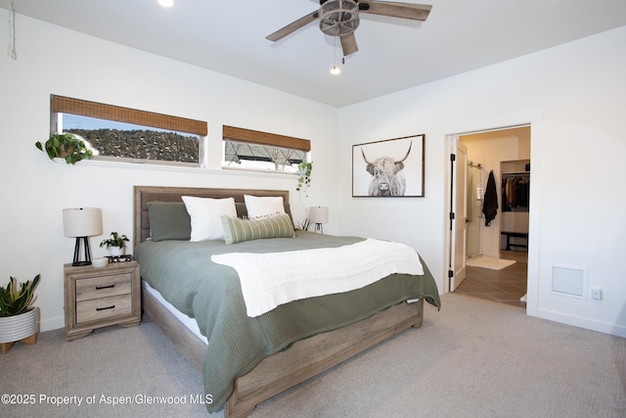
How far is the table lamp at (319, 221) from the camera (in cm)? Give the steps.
Endpoints: (319, 206), (319, 232)
Physical size: about 38.3 cm
Size in the image = 232 - 206 = 26 px
Focal length: about 300 px
Distance = focal length * physical size / size in the image = 300 * 38.3 / 26 = 441.9 cm
